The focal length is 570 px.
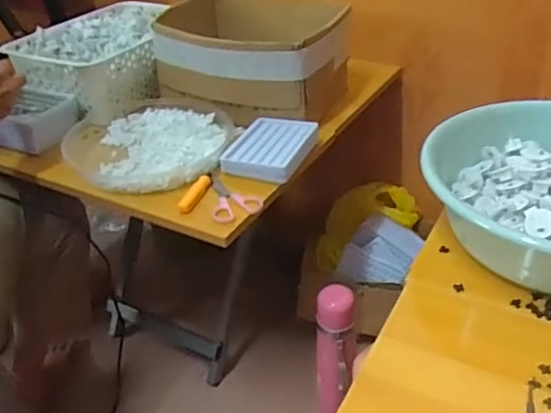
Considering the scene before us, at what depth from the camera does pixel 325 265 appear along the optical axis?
3.772 ft

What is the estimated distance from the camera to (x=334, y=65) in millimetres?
878

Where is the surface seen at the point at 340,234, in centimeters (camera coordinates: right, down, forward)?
(13.6, 5.7, 117.3)

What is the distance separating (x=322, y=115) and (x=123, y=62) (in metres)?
0.32

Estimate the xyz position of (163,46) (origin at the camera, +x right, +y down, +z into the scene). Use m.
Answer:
(-0.168, -0.242, 0.865)

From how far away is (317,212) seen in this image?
50.02 inches

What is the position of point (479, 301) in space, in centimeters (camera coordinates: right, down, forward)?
(20.1, 9.4, 54.9)

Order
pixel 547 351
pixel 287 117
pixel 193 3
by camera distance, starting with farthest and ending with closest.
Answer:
pixel 193 3 → pixel 287 117 → pixel 547 351

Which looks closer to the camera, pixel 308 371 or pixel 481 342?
pixel 481 342

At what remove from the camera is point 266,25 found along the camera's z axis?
3.282 ft

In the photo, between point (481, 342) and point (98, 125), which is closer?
point (481, 342)

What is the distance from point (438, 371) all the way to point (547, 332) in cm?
11.4

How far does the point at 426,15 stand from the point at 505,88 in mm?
196

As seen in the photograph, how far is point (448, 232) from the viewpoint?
62.4cm

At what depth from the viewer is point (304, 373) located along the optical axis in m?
1.08

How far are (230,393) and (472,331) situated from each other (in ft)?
2.12

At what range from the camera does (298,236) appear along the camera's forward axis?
1.24 meters

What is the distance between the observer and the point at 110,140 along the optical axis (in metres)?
0.87

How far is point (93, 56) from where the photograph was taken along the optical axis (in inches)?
37.35

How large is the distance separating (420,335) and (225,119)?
46.0 centimetres

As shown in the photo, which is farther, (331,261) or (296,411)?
(331,261)

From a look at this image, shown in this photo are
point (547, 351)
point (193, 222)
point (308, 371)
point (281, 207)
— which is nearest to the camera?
point (547, 351)

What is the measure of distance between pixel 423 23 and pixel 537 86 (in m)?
0.23
